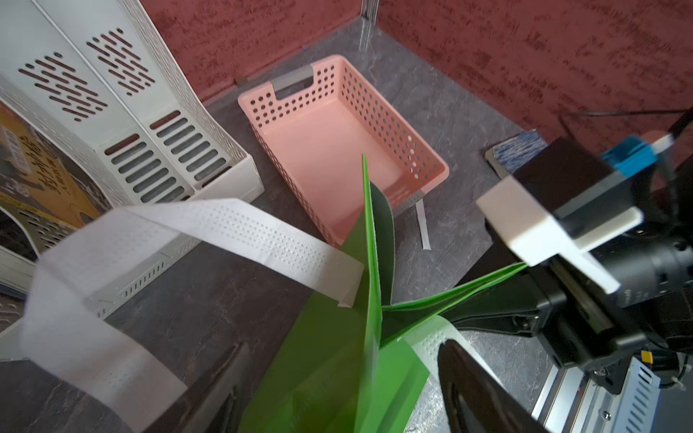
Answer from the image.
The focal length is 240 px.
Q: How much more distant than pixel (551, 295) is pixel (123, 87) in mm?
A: 243 mm.
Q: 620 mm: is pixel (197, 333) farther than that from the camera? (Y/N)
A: N.
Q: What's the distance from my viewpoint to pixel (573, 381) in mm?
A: 344 mm.
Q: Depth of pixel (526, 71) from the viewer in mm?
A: 531 mm.
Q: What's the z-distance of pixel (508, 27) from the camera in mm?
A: 506 mm.
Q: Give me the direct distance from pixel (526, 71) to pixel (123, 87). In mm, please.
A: 774 mm.
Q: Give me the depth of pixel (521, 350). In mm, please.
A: 354 mm.
